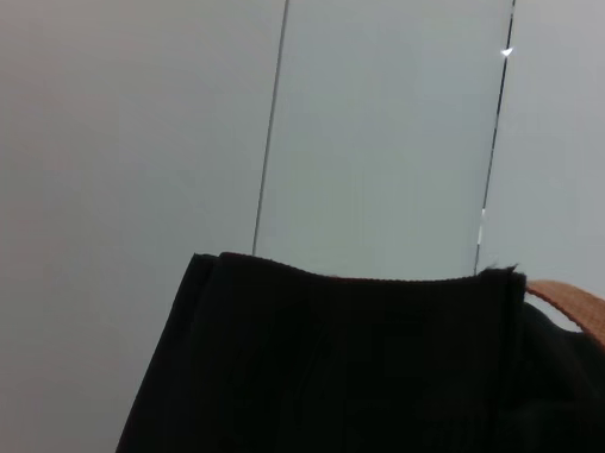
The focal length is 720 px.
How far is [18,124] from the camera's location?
40.2 centimetres

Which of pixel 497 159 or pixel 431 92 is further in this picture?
pixel 497 159

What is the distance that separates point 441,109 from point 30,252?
21.61 inches

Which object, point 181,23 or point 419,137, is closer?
point 181,23

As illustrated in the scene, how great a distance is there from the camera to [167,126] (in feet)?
1.625

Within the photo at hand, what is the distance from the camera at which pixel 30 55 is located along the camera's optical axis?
1.318 ft

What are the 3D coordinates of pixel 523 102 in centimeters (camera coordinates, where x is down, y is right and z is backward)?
(-15.6, 27.7, -93.6)

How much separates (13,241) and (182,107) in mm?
157

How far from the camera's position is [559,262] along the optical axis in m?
0.899

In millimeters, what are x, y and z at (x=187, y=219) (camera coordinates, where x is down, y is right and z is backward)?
(-5, -84, -523)

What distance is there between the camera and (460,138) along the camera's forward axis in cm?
89.1

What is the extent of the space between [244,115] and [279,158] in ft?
0.193

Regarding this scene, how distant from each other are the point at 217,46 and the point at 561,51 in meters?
0.546

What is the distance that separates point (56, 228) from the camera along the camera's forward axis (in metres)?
0.432

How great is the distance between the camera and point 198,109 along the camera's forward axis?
0.520 m

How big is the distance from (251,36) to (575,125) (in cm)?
50.0

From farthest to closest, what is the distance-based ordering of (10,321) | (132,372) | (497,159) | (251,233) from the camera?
(497,159), (251,233), (132,372), (10,321)

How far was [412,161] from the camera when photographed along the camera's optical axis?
802 mm

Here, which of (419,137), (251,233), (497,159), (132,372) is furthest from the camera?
(497,159)

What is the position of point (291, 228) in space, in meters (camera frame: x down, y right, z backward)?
(0.002, -0.010, -0.633)

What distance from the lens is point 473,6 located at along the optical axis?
2.878 ft

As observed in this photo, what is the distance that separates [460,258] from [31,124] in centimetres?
63.6
